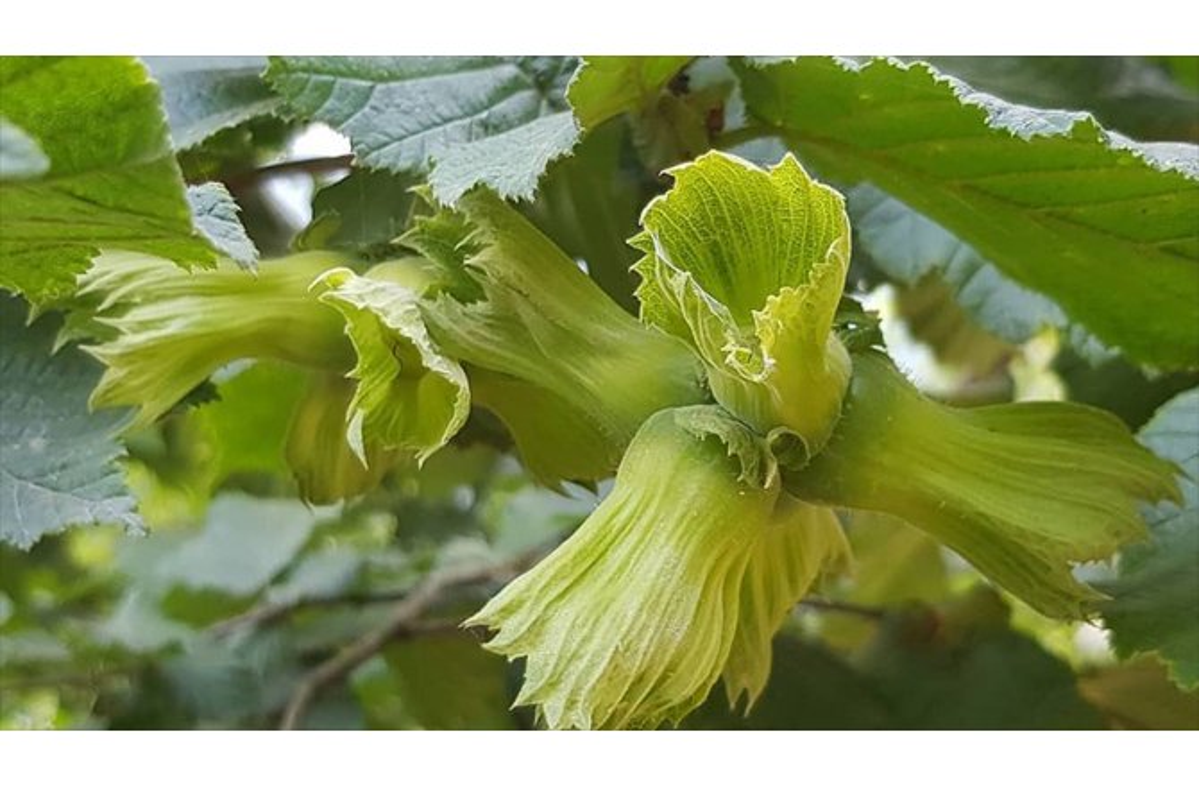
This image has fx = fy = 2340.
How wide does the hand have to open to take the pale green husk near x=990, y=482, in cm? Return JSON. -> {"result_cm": 2.1}
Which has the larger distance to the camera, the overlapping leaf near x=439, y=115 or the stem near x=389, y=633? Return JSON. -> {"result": "stem"}
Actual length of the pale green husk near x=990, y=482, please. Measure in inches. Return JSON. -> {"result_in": 1.7}
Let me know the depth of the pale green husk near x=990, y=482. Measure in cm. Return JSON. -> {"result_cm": 31.0}
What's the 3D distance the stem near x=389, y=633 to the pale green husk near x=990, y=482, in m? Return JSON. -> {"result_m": 0.265}
